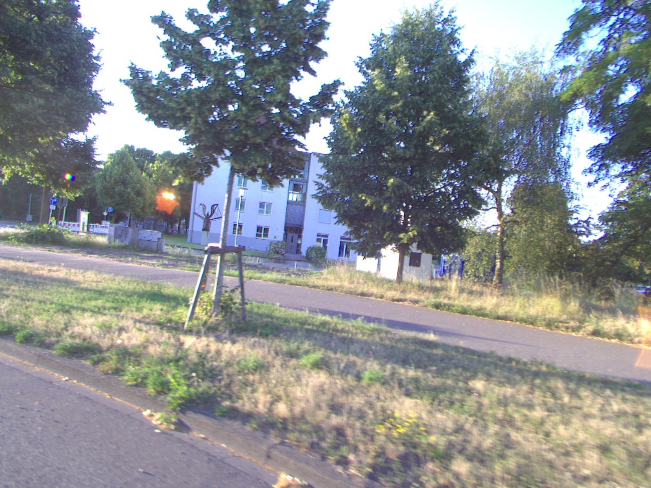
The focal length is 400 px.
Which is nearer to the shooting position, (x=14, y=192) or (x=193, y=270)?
(x=193, y=270)

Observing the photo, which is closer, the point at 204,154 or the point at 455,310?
the point at 204,154

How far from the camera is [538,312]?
1071 centimetres

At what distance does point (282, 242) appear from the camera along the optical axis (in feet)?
136

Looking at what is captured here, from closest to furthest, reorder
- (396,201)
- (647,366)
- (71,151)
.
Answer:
(647,366) < (396,201) < (71,151)

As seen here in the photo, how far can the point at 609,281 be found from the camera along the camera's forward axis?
17.5 metres

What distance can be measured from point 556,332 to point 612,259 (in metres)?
13.9

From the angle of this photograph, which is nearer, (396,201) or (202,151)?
(202,151)

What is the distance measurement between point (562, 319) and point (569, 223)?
428 inches

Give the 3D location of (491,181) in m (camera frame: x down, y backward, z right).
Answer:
(-1.94, -12.68, 5.36)

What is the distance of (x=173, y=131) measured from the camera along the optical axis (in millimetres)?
5947

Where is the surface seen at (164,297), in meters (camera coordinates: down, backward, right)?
(1.07, -8.45, -3.31)

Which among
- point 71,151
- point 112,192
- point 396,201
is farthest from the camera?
point 112,192

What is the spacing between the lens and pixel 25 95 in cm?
999

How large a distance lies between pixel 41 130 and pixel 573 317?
13912mm

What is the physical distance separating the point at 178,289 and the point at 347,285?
5645 mm

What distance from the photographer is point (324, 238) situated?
48819mm

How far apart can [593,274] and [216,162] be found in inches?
732

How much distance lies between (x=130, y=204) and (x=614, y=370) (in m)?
59.5

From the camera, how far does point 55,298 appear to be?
7323mm

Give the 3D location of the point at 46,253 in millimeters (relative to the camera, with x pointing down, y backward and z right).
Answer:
(387, -16692, -11082)

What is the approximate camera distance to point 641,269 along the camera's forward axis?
61.8ft

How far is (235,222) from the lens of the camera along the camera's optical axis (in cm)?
4725
